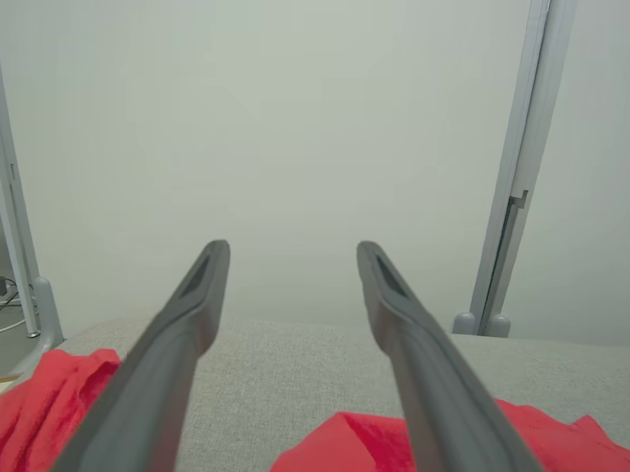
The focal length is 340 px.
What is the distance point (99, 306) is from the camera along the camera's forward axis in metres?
0.78

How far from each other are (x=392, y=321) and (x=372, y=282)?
0.01m

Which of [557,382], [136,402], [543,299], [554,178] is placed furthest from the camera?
[543,299]

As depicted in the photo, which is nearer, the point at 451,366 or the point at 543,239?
the point at 451,366

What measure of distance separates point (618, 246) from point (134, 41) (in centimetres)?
98.2

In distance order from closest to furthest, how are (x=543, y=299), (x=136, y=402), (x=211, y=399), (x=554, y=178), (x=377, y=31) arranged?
1. (x=136, y=402)
2. (x=211, y=399)
3. (x=377, y=31)
4. (x=554, y=178)
5. (x=543, y=299)

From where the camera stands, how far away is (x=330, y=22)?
56.4cm

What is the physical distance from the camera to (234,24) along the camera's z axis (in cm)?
57.4

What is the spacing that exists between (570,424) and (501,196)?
441 mm

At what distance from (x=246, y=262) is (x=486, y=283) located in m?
0.49

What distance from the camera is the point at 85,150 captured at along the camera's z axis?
659 millimetres

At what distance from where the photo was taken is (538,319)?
70.9 centimetres

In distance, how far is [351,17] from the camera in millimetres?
559

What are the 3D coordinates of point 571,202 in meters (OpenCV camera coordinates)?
(0.472, -0.062, 0.629)

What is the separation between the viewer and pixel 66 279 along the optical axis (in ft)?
2.50

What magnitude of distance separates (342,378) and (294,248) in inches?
14.94

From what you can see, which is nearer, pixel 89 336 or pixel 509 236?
pixel 89 336

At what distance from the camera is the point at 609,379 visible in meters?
0.36

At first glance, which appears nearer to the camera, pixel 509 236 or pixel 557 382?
pixel 557 382

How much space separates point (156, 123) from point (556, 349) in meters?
0.73

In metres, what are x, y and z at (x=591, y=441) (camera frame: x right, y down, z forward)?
(0.200, 0.149, 0.244)

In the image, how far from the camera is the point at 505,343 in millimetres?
427

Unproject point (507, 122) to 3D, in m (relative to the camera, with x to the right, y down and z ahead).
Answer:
(0.337, -0.198, 0.595)
